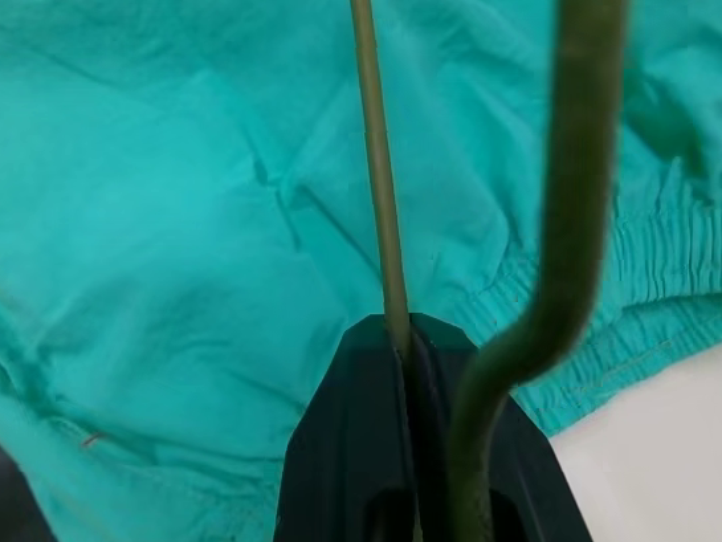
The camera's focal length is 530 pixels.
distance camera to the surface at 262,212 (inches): 5.5
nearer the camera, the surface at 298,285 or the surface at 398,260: surface at 398,260
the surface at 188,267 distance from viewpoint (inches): 5.2
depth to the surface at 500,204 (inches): 5.8
